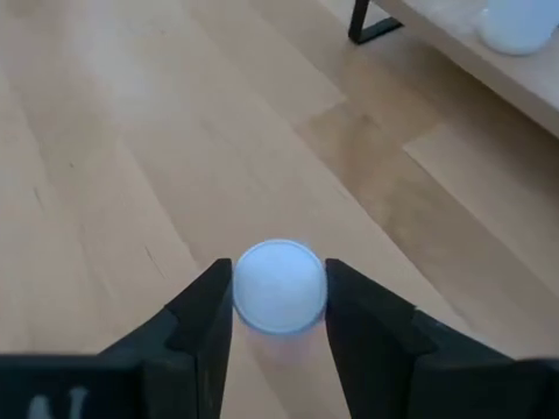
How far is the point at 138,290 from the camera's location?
0.19m

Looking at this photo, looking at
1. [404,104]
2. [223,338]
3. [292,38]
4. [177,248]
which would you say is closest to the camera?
[223,338]

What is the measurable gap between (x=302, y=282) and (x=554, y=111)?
176 millimetres

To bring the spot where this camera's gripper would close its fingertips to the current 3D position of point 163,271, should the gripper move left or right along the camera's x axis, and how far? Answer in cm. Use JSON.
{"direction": "left", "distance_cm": 6.1}

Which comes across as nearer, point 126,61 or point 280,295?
point 280,295

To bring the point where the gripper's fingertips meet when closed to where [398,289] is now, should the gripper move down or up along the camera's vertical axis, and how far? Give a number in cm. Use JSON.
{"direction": "down", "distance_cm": 2.2}

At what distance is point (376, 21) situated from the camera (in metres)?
0.30

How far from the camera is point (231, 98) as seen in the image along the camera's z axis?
0.830 ft

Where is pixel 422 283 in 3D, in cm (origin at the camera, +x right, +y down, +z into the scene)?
(7.1, 3.7, 19.7)

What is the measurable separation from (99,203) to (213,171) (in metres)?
0.07

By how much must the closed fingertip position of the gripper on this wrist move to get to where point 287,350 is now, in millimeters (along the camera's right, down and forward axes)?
(3, 48, 67)

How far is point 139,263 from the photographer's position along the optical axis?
193 mm

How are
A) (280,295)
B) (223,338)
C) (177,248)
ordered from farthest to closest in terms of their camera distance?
(177,248) > (280,295) > (223,338)

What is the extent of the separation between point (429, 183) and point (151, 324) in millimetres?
198

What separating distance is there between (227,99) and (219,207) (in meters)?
0.08

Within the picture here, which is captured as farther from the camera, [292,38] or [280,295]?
[292,38]

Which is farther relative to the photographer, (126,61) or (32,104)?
(126,61)

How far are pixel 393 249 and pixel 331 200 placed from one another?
42mm

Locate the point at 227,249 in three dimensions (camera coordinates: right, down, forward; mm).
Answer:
(-28, 21, 200)

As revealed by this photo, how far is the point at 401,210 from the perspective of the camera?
21.7cm

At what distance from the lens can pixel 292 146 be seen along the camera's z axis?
23.6 centimetres

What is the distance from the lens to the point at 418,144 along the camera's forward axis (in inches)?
9.46

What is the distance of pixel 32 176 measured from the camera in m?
0.21

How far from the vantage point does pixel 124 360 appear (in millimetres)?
34

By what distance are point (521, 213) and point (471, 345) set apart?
0.19m

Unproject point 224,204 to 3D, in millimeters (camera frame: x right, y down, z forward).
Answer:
(-32, -3, 213)

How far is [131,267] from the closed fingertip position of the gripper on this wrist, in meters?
0.11
